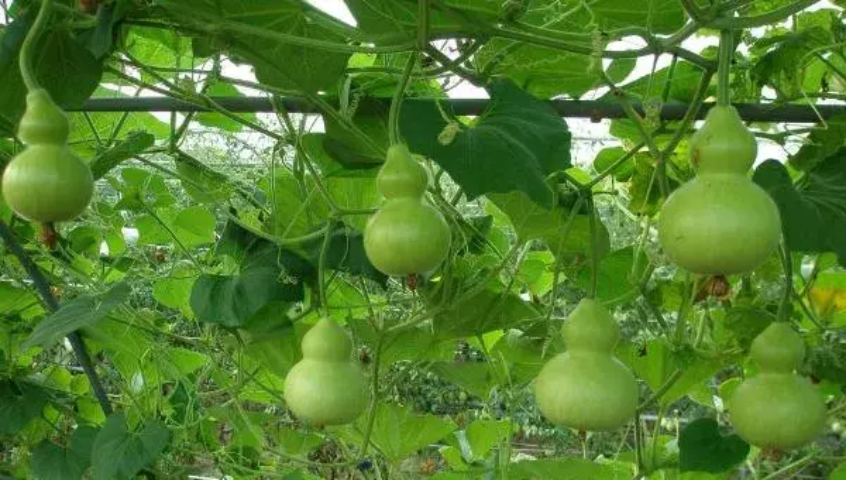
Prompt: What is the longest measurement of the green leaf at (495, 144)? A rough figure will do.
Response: approx. 0.2 m

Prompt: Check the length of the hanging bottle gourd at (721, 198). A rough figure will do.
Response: approx. 0.2 m

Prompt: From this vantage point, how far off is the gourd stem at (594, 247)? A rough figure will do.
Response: approx. 1.9 m

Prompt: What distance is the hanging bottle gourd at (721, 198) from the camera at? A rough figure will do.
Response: approx. 1.5 m

